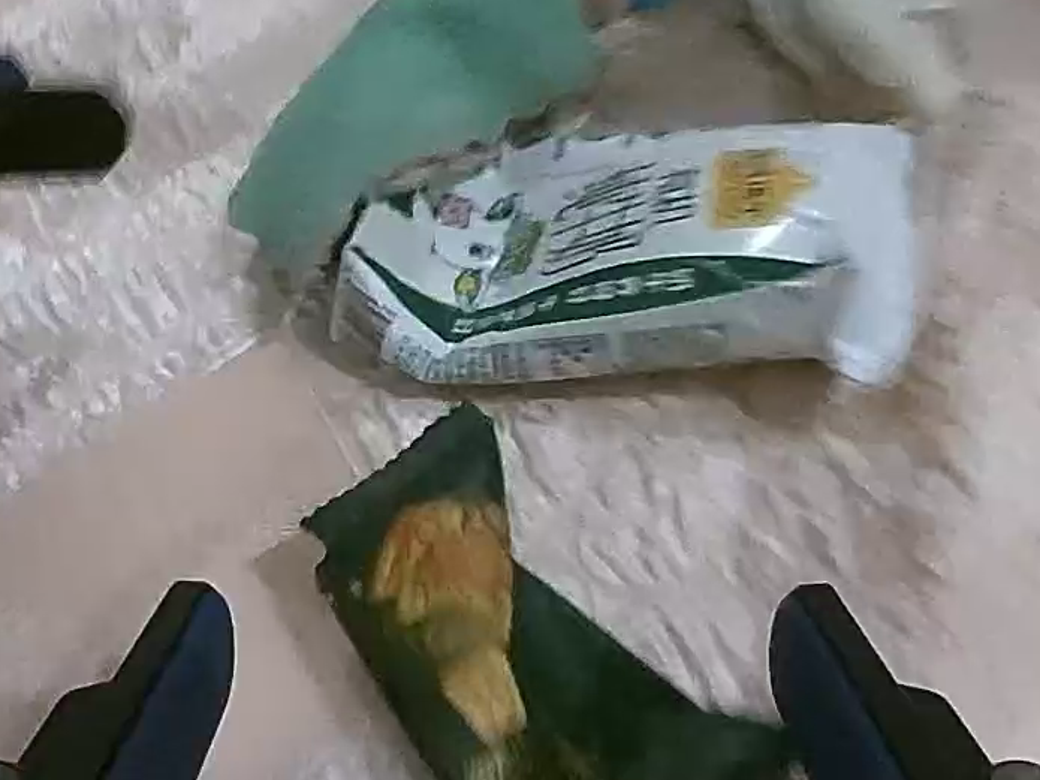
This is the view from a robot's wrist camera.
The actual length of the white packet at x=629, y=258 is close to 11.9 cm.
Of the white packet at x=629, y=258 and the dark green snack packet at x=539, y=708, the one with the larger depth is the white packet.
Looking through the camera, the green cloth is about 20.6 cm away.
